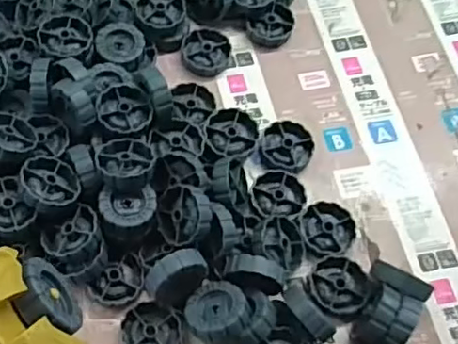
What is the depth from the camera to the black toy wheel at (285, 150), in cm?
44.3
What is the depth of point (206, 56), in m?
0.471
